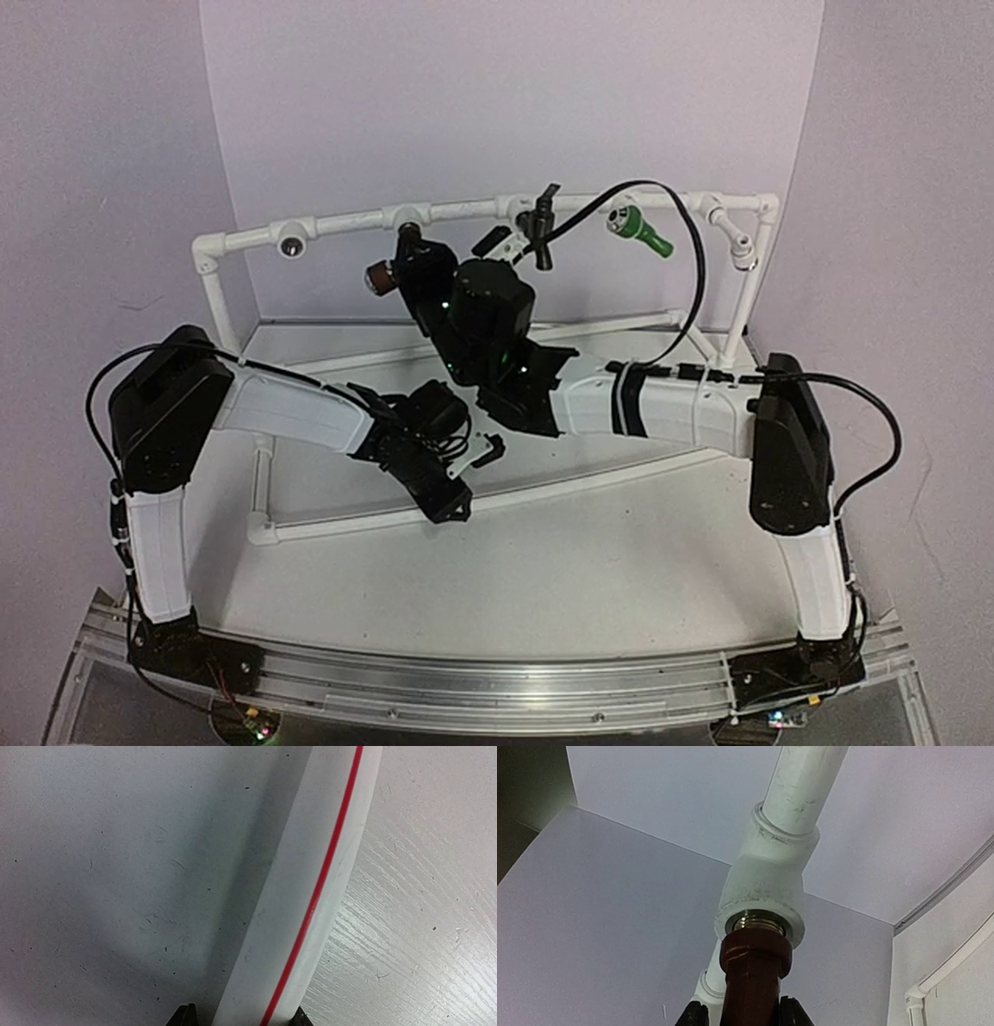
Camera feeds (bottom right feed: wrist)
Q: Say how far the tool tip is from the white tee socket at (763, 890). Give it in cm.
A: about 4.5 centimeters
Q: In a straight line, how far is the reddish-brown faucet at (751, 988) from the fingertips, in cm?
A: about 1.3 centimeters
